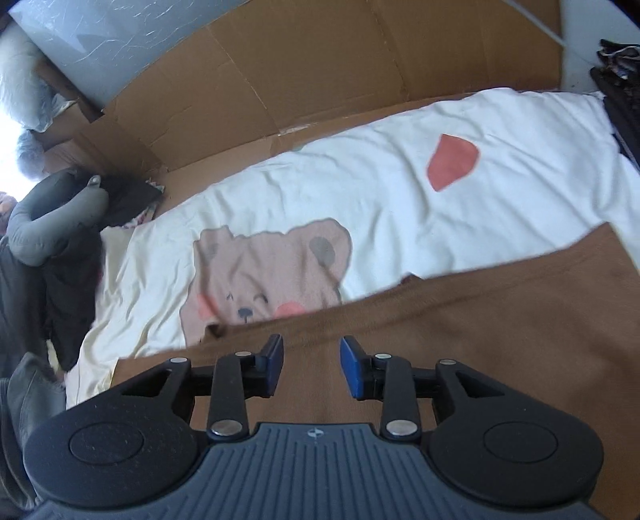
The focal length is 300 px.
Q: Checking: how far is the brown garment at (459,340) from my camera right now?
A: 189 millimetres.
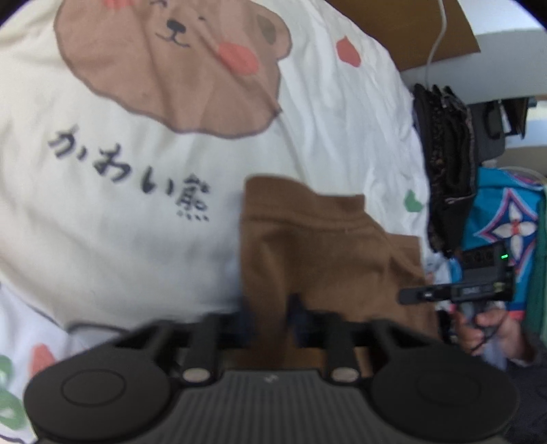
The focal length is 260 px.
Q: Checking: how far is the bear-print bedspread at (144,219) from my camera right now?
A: 117 millimetres.
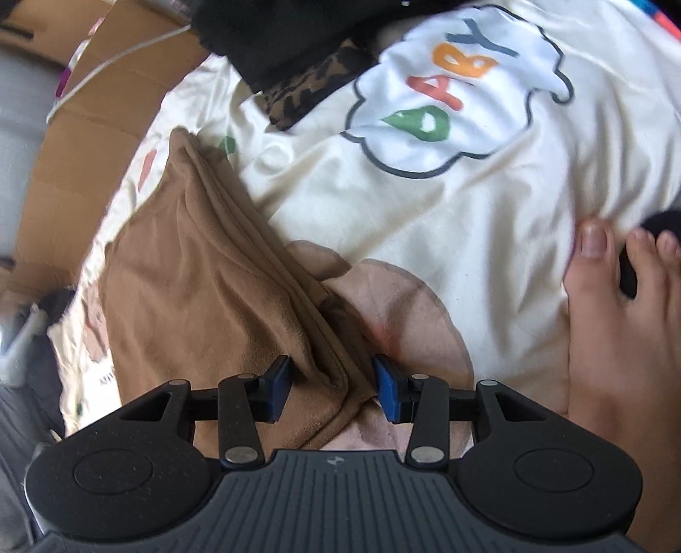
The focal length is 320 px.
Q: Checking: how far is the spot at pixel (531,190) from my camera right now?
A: 122 millimetres.
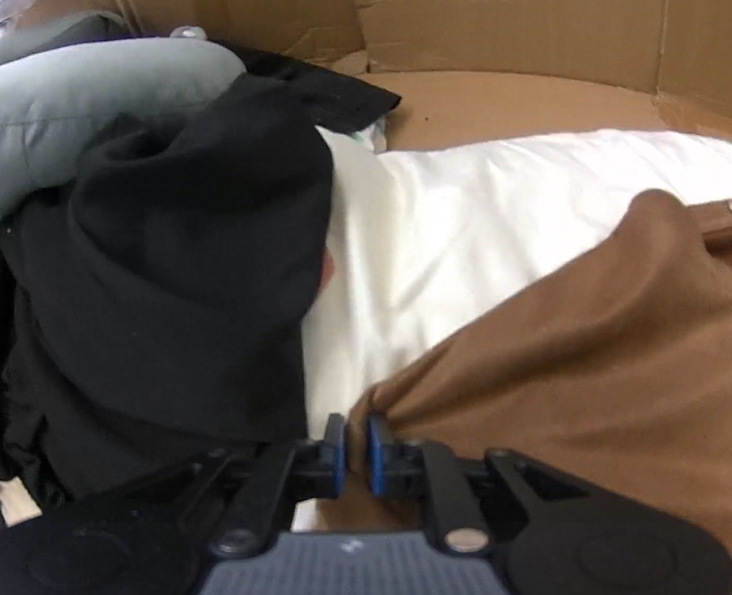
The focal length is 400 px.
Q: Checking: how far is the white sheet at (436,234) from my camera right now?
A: 186 millimetres.
